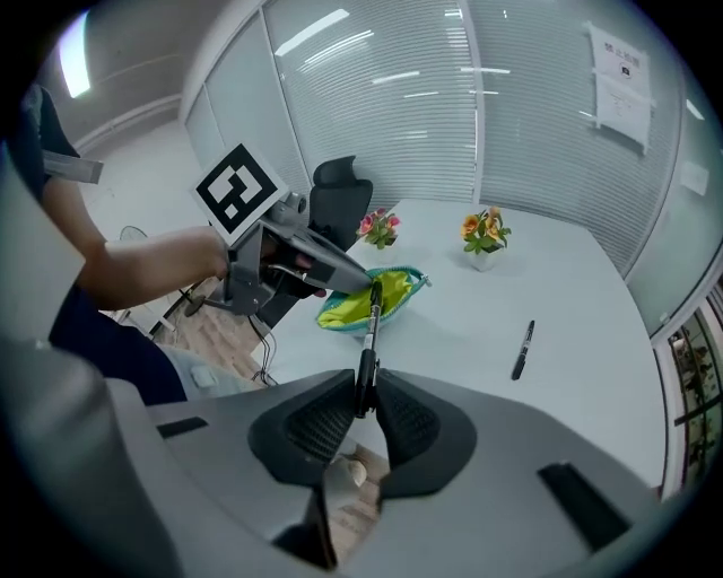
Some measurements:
### Checking: how far is the spot at <271, 280> from my camera right now?
0.174m.

### The spot at <276, 373> farther than the spot at <270, 190> by?
0.199m.

### From this vantage point, how far off is the spot at <416, 341>?
0.306m.

### How far back from the lens is the spot at <486, 353>?
0.256m.

